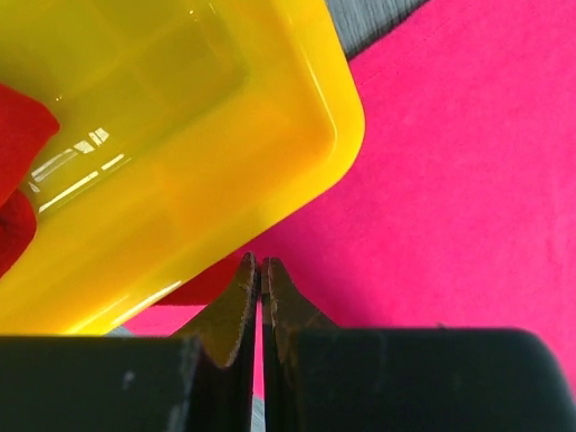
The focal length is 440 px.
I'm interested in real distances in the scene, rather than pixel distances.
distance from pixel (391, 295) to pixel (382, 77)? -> roughly 0.151 m
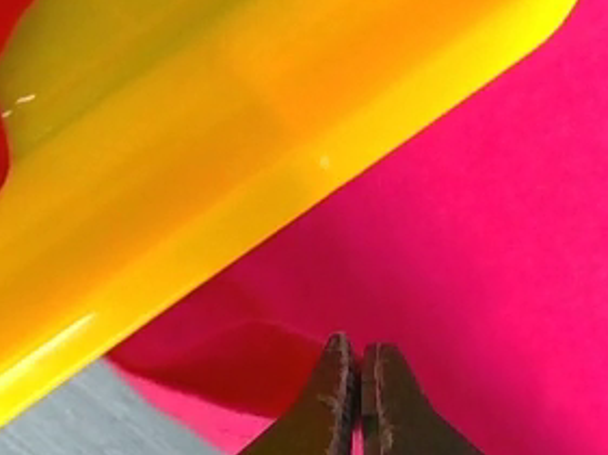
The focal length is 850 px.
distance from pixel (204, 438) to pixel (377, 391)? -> roughly 0.146 m
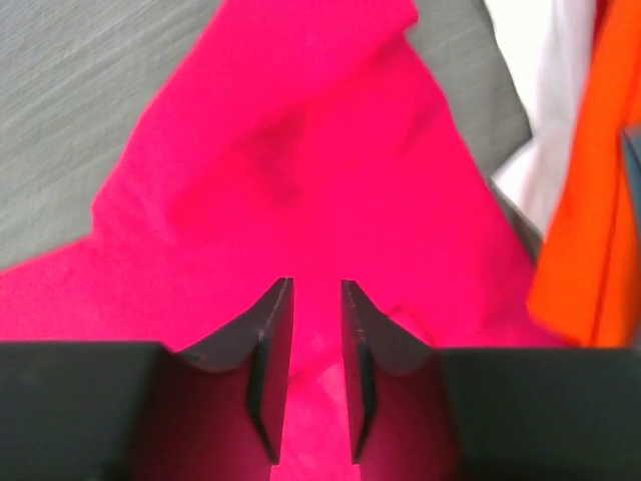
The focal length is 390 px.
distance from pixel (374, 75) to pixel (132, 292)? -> roughly 0.183 m
